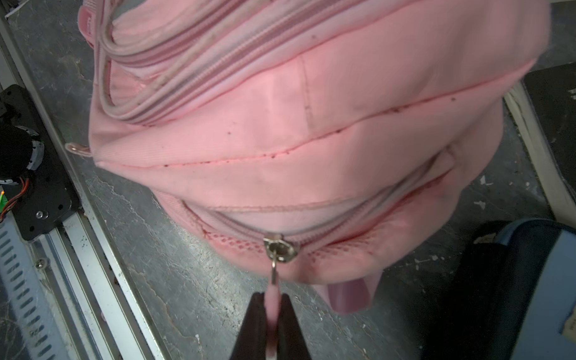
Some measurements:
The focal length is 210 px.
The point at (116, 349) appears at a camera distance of 8.4 inches.
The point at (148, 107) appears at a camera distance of 4.4 inches.
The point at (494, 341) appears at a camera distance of 6.9 inches.
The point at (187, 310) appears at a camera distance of 8.7 inches.
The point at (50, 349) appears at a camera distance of 8.3 inches.
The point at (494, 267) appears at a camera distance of 7.4 inches.
